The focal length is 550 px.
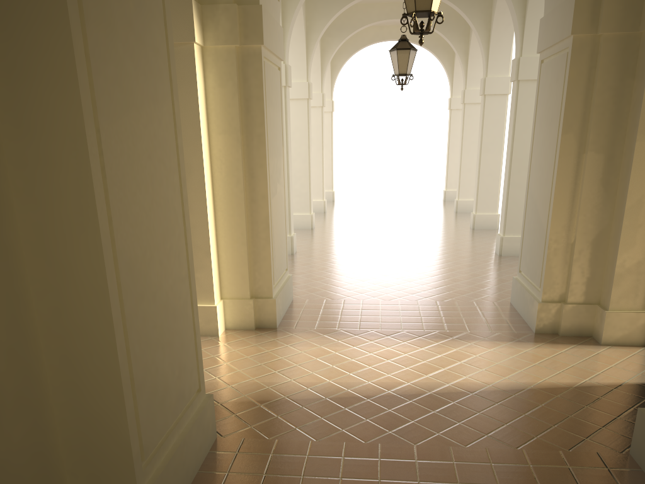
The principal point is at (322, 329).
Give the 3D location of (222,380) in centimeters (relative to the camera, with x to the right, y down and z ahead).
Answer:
(-110, 56, 606)

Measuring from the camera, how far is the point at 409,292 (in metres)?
9.42

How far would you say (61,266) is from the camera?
2.98 m

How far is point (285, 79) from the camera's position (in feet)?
37.8

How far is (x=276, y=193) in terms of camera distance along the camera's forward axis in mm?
7795

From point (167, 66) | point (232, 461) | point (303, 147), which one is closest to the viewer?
point (167, 66)

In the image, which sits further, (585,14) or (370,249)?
(370,249)

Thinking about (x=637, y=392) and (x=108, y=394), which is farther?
(x=637, y=392)

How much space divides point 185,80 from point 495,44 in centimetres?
1078

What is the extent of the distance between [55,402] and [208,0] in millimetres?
5328

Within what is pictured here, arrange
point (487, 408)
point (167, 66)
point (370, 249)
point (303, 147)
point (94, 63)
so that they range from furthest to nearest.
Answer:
point (303, 147) → point (370, 249) → point (487, 408) → point (167, 66) → point (94, 63)

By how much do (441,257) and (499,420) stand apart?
7.52 meters

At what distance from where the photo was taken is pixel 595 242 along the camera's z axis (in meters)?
6.88

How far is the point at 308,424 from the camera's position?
16.8 ft

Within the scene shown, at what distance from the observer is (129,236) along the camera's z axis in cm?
323

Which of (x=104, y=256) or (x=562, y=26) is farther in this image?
(x=562, y=26)

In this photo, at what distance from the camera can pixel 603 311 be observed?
22.7 feet

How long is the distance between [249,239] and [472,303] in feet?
12.2

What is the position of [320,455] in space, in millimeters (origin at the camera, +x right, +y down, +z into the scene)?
(-18, 1045, 4606)

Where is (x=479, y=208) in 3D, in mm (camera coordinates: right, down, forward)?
(4445, -3438, 15664)

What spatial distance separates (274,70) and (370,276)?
427 cm

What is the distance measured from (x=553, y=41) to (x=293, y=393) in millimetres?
5413

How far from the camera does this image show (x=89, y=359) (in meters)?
3.15
